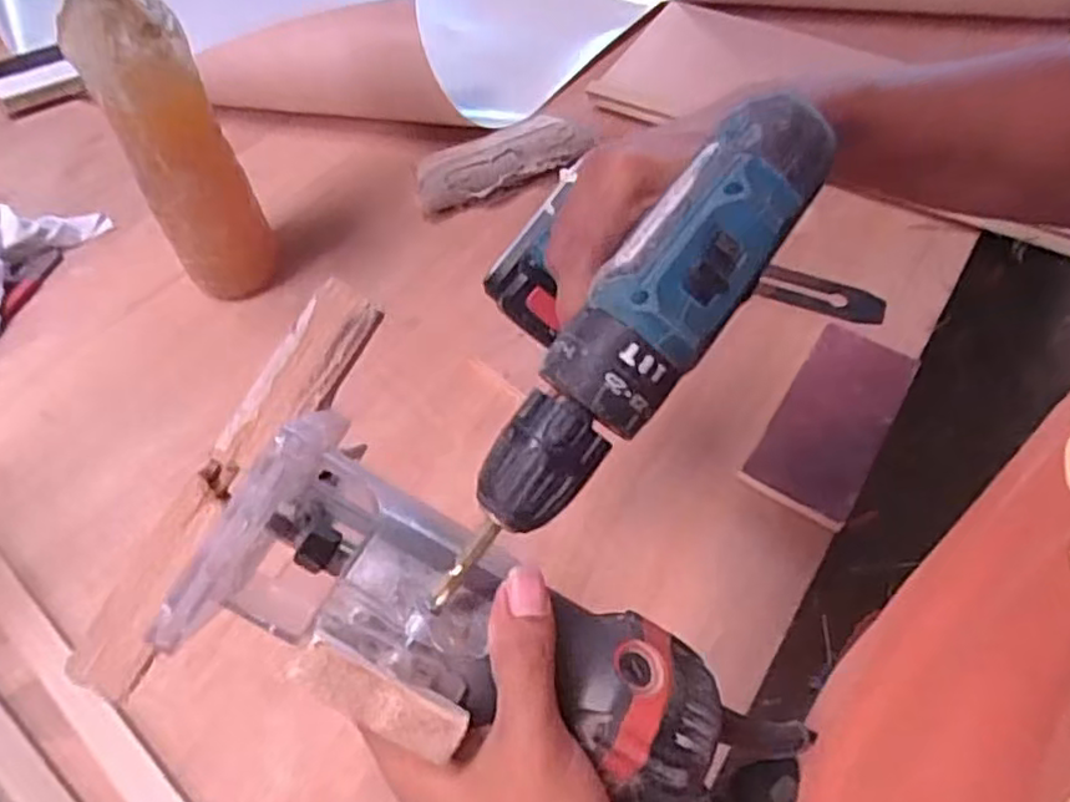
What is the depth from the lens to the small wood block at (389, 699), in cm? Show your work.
Edges: (296, 655), (461, 743)
Actual size parallel to the image plane ≈ 6.6 cm
Size in the image = √((461 − 296)² + (743 − 655)²) = 187 px
Focal length ≈ 780 px
Depth = focal length × actual size ÷ size in the image = 780 × 6.6 ÷ 187 = 27.5 cm
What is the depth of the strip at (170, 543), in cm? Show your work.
Edges: (357, 290), (89, 688)
Actual size parallel to the image plane ≈ 20.1 cm
Size in the image = √((357 − 89)² + (688 − 290)²) = 480 px
Depth = focal length × actual size ÷ size in the image = 780 × 20.1 ÷ 480 = 32.7 cm
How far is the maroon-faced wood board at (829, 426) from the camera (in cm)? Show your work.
Edges: (873, 339), (789, 507)
Actual size parallel to the image plane ≈ 16.0 cm
Size in the image = √((873 − 789)² + (507 − 339)²) = 188 px
Depth = focal length × actual size ÷ size in the image = 780 × 16.0 ÷ 188 = 66.4 cm
